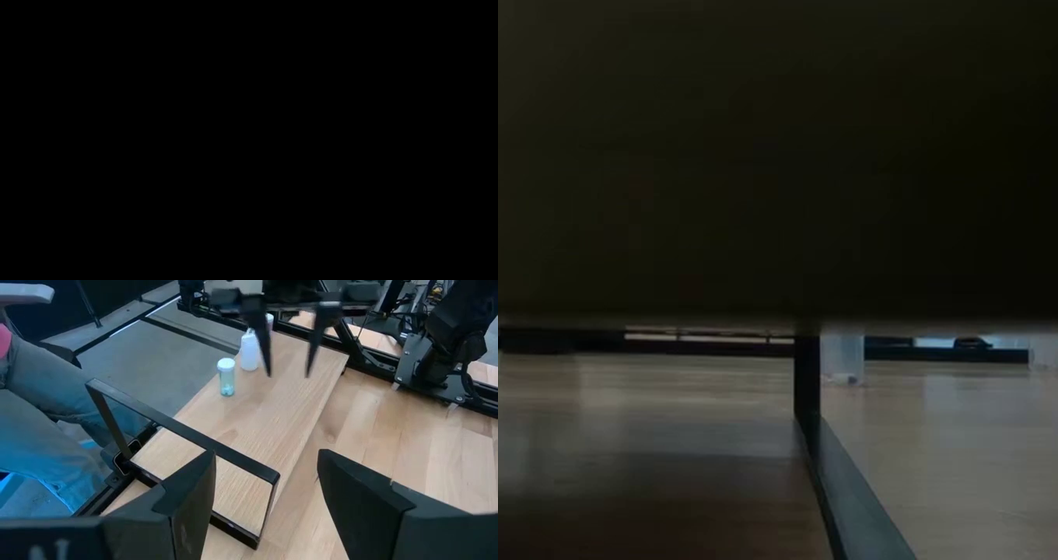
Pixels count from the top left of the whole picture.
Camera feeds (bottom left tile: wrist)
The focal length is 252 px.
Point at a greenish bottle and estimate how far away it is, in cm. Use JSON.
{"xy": [226, 377], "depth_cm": 39.6}
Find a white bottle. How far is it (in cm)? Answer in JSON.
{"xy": [249, 350], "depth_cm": 44.7}
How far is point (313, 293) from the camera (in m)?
0.28
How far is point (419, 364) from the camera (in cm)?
50.5
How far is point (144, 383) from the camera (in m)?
1.78
